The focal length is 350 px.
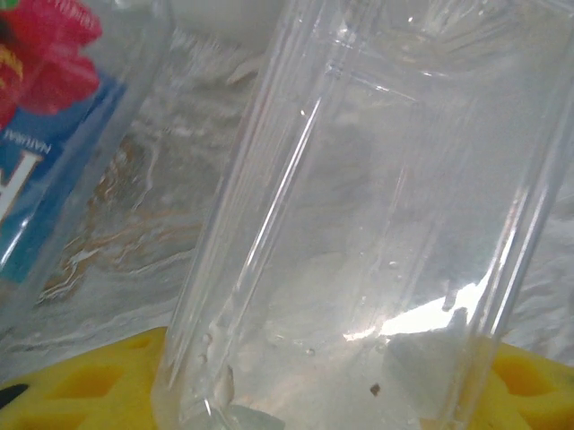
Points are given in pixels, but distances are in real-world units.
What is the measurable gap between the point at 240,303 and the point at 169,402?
97 millimetres

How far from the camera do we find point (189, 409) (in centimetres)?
6.7

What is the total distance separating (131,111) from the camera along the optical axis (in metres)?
0.151

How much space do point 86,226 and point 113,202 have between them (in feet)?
0.045

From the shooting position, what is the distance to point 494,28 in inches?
9.18

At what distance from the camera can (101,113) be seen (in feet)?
0.356

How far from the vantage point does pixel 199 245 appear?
0.502 ft

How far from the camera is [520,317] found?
0.209 metres

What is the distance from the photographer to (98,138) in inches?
4.30

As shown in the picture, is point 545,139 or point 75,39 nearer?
point 75,39

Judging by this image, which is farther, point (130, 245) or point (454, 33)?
point (454, 33)

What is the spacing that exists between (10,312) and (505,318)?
24.5cm

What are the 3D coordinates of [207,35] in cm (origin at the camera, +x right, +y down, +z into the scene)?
(-4.0, -8.7, 16.8)

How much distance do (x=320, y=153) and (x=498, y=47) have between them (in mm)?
157

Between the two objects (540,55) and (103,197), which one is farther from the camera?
(540,55)

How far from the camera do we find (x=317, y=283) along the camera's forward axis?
6.76 inches

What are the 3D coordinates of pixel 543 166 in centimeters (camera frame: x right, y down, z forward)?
(17.2, -3.4, 23.6)

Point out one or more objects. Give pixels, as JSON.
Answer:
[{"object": "clear bottle", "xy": [377, 223]}]
